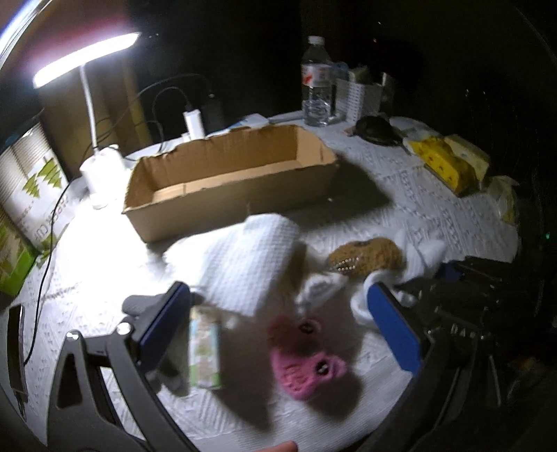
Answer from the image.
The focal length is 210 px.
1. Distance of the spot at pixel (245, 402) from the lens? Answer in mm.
128
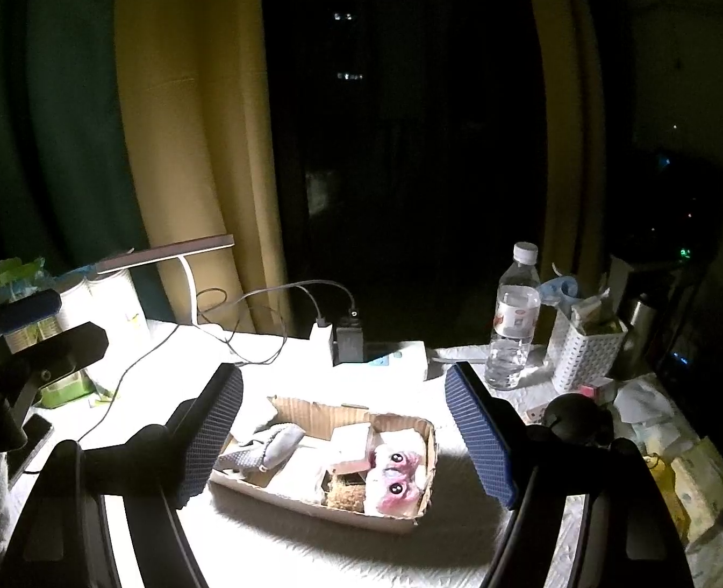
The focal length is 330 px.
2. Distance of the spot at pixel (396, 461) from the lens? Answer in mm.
318
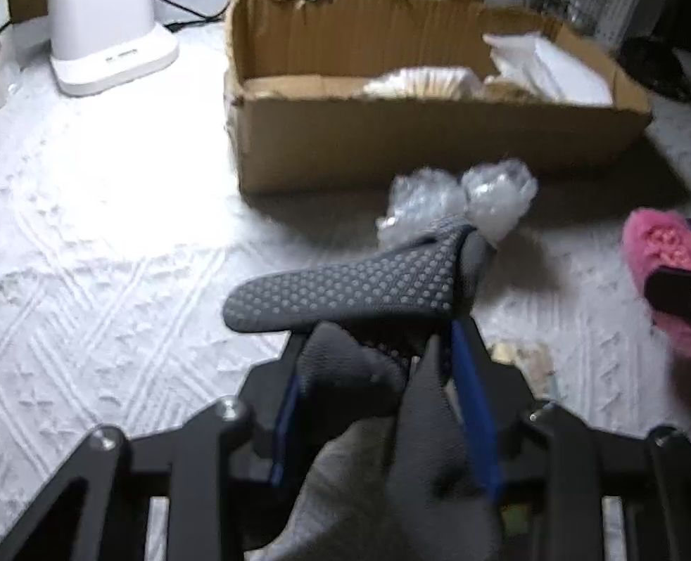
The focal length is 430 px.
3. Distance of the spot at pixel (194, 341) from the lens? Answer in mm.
167
